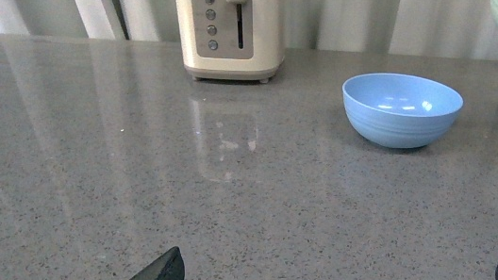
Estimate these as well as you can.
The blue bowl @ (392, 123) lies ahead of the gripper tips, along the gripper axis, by 28 cm.
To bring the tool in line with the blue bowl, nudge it right.
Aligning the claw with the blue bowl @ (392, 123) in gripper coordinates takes 8 cm right and 7 cm down.
